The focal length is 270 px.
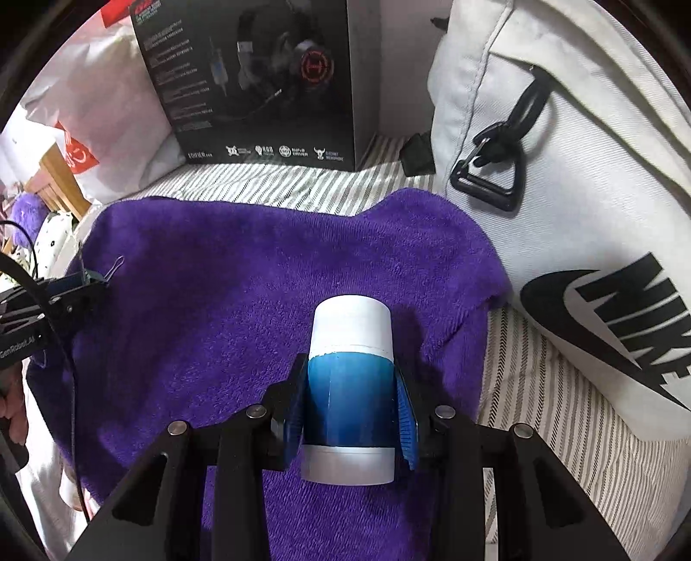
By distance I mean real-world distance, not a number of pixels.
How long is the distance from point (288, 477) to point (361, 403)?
0.063 metres

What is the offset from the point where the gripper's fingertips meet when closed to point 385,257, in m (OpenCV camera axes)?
(0.016, -0.055, 0.002)

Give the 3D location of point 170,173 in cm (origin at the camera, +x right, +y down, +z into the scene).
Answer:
(-22.5, -14.9, 24.8)

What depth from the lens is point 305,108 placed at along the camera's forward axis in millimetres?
167

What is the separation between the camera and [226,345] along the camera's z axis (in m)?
0.137

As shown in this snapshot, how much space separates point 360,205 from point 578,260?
155mm

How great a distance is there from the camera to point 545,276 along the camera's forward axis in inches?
3.91

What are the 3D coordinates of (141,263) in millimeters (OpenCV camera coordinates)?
(-178, -25, 172)

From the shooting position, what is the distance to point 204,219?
15.4cm

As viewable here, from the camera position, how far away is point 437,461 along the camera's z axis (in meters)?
0.061

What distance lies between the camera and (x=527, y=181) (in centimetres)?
8.4

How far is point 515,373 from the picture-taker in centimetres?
12.7

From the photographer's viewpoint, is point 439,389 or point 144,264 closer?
point 439,389

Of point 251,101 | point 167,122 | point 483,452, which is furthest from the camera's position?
point 167,122

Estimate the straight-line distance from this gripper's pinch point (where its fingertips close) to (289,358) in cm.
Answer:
3.4

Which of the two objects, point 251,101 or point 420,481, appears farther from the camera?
point 251,101

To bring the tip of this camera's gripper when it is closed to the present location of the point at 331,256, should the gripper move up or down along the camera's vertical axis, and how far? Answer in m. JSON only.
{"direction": "up", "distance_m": 0.056}

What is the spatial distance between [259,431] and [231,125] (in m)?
0.246

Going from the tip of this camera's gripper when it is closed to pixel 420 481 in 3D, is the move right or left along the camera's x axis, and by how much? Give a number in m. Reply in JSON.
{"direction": "right", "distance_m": 0.029}

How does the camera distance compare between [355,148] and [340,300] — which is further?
[355,148]

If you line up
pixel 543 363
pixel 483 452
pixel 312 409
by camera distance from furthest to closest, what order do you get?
pixel 543 363 > pixel 312 409 > pixel 483 452

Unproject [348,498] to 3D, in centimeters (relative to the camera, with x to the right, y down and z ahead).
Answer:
(-0.2, 9.6, 9.7)

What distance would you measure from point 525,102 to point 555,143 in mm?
20

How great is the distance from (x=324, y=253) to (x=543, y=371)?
14.8 centimetres

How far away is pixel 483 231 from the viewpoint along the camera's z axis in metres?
0.113

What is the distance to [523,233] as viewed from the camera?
0.098m

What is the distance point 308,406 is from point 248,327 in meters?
0.070
